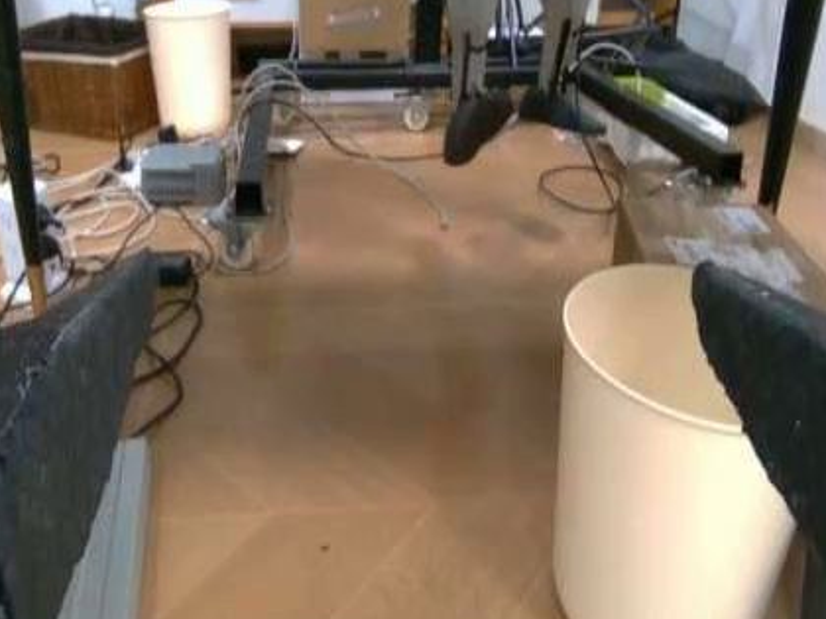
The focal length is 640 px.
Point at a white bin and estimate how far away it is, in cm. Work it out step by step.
Location: (189, 32)
Endpoints: (153, 70), (228, 68)
Size in the image = √((228 - 153)² + (70 - 68)²) = 75 px
True size ≈ 20.6 cm
Distance from the camera = focal length × true size / size in the image = 640 × 20.6 / 75 = 175.8 cm
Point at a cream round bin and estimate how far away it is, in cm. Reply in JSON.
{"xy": [673, 527], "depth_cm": 50.6}
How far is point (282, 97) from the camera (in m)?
1.980
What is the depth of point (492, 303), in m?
1.131
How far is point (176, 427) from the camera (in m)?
0.883
